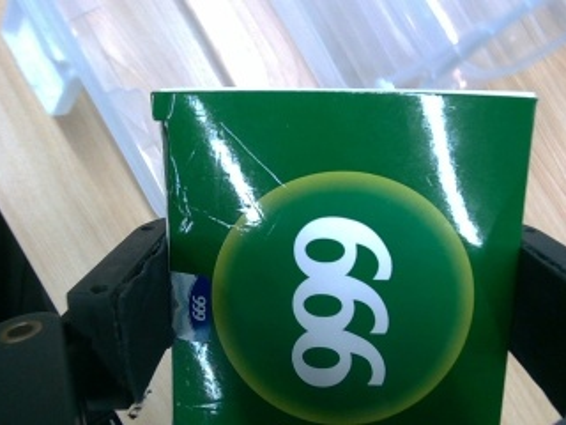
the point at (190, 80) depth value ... 315 mm
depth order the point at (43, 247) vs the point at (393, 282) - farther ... The point at (43, 247)
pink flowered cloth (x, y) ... Pink flowered cloth not found
